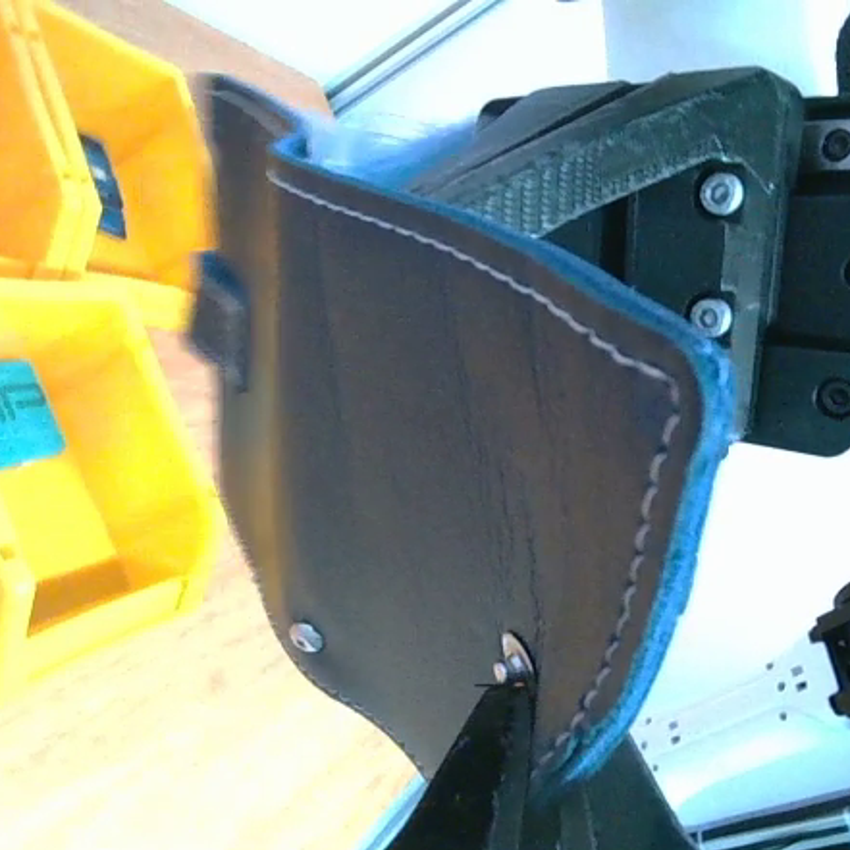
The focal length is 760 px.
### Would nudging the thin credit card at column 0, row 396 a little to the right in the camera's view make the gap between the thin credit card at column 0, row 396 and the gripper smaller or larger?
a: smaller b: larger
a: smaller

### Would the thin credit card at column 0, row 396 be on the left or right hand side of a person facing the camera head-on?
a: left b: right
b: right

